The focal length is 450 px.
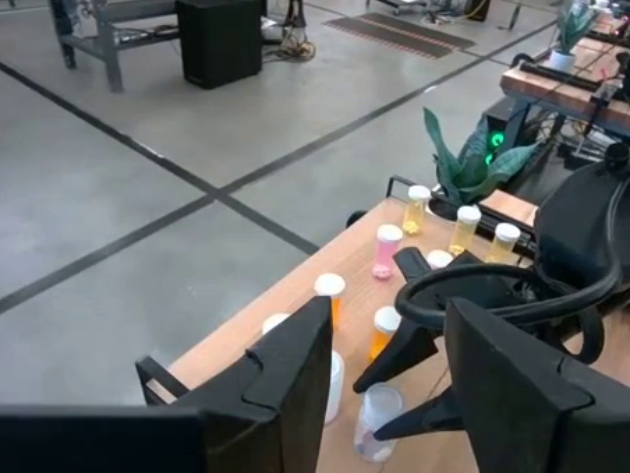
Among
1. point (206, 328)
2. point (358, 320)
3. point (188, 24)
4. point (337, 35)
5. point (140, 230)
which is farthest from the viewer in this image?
point (337, 35)

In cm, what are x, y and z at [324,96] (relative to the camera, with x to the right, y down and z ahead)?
(7.5, -106.3, 346.1)

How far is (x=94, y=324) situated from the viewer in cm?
168.3

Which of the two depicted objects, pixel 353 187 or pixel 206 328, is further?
pixel 353 187

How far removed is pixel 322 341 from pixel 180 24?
11.821 feet

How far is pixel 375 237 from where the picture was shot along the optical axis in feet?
1.86

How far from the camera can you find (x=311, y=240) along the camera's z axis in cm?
213.0

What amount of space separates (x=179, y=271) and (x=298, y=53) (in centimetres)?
281.9

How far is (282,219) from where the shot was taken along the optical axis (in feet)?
7.36

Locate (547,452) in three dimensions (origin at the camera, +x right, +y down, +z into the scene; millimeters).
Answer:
(33, 30, 60)

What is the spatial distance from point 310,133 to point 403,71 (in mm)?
1558

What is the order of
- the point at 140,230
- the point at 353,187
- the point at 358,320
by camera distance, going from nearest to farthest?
the point at 358,320
the point at 140,230
the point at 353,187

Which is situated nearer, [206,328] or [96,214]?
[206,328]

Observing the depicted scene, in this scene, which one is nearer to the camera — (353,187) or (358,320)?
(358,320)

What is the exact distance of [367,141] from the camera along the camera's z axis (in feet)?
9.70

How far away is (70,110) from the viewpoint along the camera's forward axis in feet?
9.74

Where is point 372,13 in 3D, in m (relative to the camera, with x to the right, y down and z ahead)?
(0.722, -2.762, 5.551)

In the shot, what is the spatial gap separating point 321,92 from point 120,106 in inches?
55.94

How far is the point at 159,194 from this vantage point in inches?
91.94

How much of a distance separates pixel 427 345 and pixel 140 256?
1.87 meters

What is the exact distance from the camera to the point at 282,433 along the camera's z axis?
0.188 ft

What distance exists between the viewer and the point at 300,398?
0.07 m

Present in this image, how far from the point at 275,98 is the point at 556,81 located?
214.8 cm
